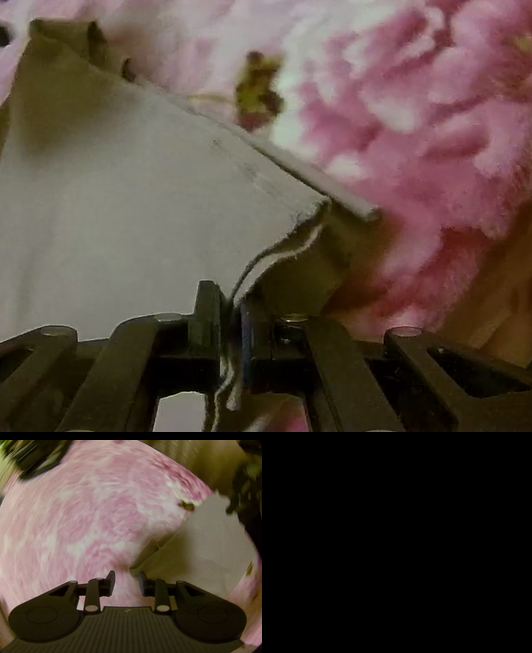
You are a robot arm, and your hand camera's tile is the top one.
> Work out whether the point at 339,334 or the point at 222,9 is the more distant one.
(A) the point at 222,9
(B) the point at 339,334
A
> Of the two, the point at 479,143 and the point at 70,368, which is closest to the camera?
(A) the point at 70,368
(B) the point at 479,143
A
> If you stretched a string from the point at 70,368 straight to the point at 378,420, how long would it be?
(A) 50 millimetres
(B) 32 millimetres
A
> Depth-wise, which is further back, the point at 378,420 or the point at 247,186?
(A) the point at 247,186
(B) the point at 378,420
A
> How far away from the viewer does the point at 438,265 sit?
(A) 199 millimetres
(B) 74 millimetres
(C) 326 millimetres
(D) 121 millimetres
A
> Taking depth into account, what's the distance between the point at 247,186 and the point at 222,9?
(A) 445 millimetres
(B) 80 millimetres
(C) 142 millimetres
(D) 252 millimetres
C
